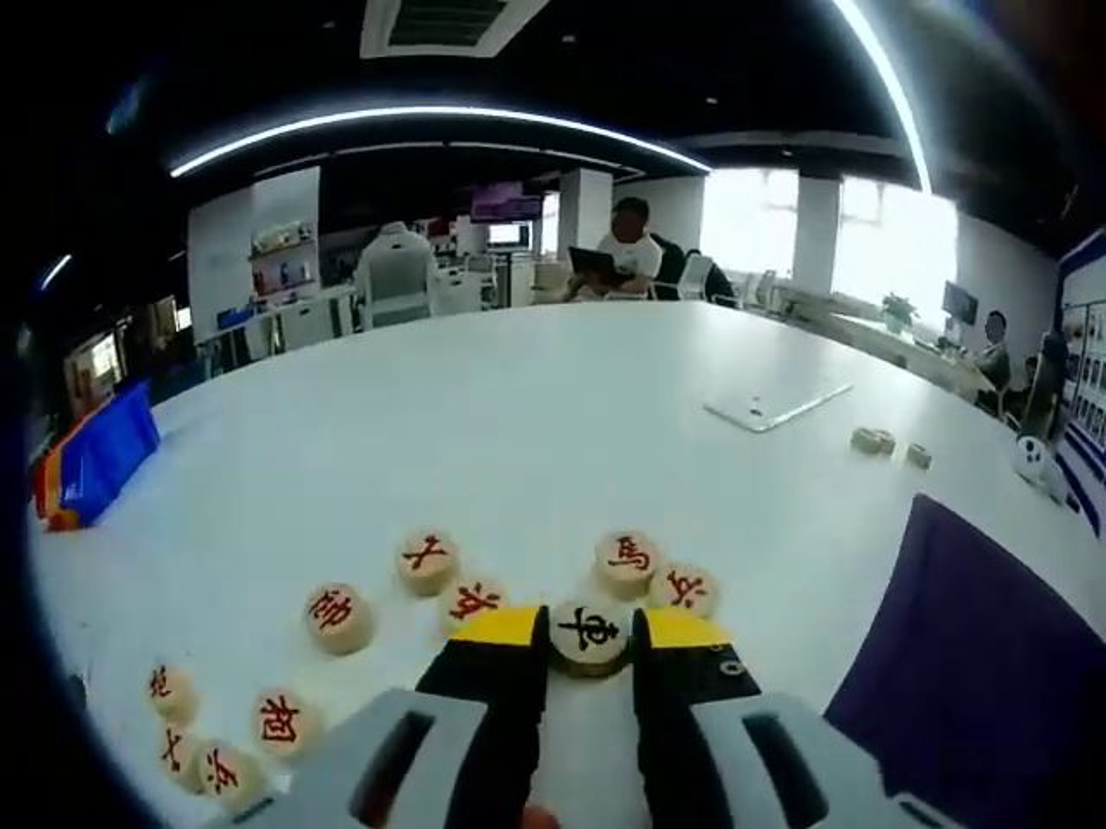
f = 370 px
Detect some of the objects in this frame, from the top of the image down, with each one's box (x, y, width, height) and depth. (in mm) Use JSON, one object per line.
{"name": "computer monitor", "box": [487, 223, 44, 29], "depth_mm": 2625}
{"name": "black laptop", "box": [569, 247, 63, 40], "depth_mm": 1943}
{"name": "white office chair", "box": [677, 254, 37, 47], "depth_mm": 3158}
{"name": "white office chair", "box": [361, 256, 69, 74], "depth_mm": 1954}
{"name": "white office chair", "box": [755, 269, 24, 45], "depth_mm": 3893}
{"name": "white office chair", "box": [740, 273, 22, 34], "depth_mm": 3972}

